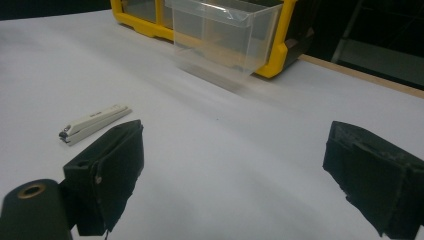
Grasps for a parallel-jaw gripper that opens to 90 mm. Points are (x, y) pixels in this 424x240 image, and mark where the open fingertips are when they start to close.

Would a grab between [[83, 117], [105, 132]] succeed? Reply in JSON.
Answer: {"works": true}

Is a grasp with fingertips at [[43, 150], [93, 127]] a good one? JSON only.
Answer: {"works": false, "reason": "finger_hits_object"}

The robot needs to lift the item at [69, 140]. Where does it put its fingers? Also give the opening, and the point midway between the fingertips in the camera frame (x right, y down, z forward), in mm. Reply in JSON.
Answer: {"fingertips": [[80, 115], [111, 130]], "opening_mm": 43, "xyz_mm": [-115, 3, 215]}

